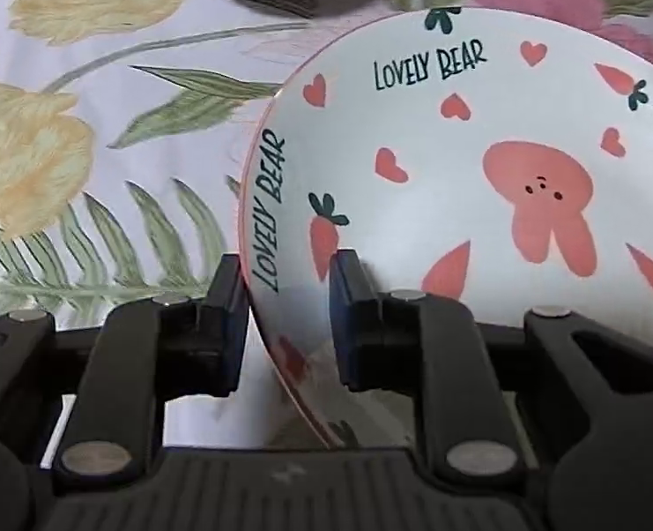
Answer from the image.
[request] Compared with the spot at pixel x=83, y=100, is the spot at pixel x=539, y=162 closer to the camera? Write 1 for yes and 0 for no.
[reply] 1
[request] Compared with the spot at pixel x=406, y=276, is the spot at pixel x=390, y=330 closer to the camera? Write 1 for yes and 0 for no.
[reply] 1
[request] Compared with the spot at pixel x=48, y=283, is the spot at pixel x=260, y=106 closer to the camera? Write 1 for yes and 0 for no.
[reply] 0
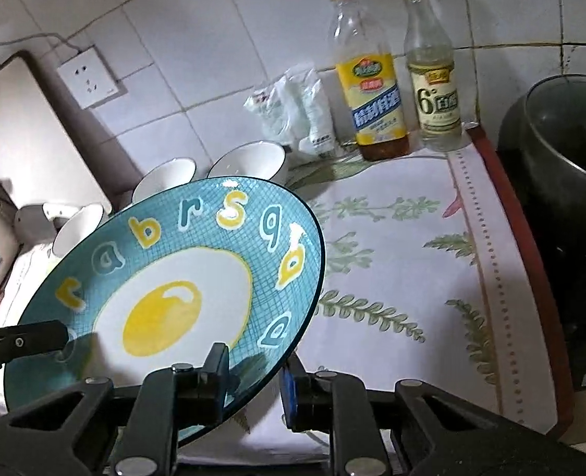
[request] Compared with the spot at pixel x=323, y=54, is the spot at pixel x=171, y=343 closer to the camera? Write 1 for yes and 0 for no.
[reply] 1
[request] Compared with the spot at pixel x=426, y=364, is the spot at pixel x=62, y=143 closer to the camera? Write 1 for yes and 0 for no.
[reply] 0
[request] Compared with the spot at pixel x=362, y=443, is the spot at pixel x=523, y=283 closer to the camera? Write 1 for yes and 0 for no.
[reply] 0
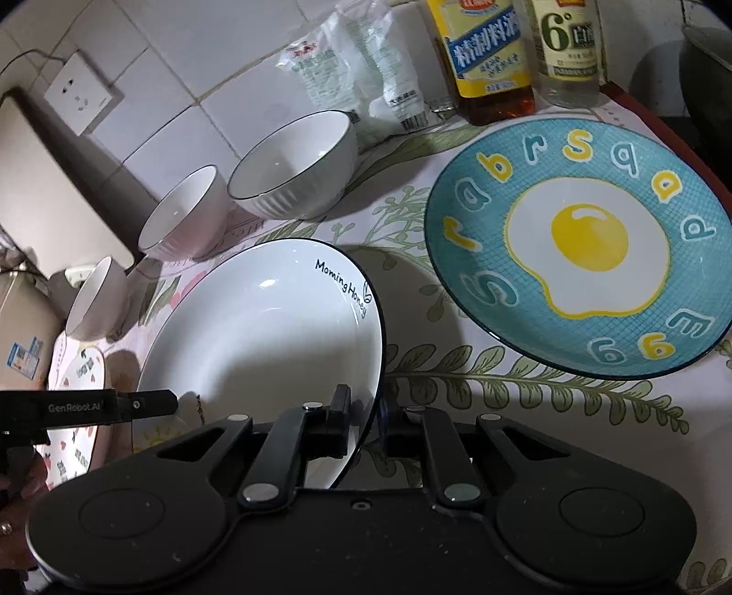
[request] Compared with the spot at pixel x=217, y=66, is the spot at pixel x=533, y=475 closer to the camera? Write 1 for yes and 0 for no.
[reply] 1
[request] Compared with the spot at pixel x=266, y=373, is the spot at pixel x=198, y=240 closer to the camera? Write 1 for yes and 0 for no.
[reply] 0
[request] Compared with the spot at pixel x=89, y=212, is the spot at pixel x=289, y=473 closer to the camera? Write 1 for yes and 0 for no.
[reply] 1
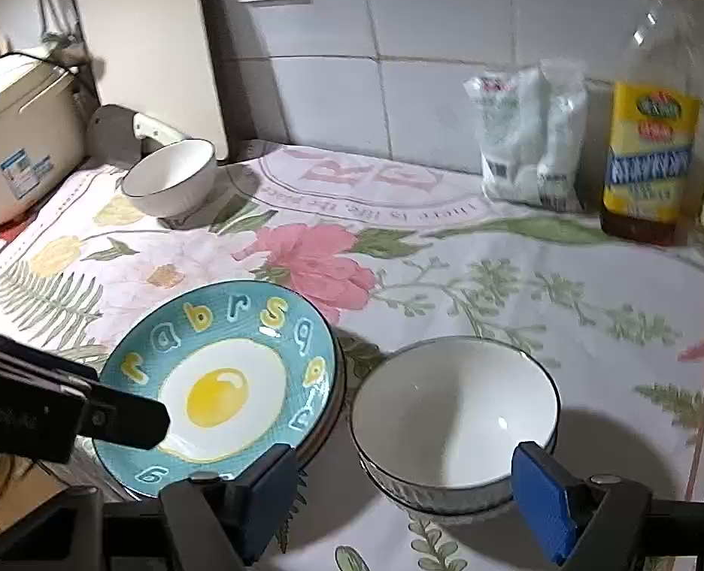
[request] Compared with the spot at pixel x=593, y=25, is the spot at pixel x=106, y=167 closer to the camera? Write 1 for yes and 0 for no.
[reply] 0
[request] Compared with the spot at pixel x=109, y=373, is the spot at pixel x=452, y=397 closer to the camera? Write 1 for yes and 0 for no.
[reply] 1
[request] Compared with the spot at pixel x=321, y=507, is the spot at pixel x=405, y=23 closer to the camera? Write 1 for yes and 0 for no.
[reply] 0
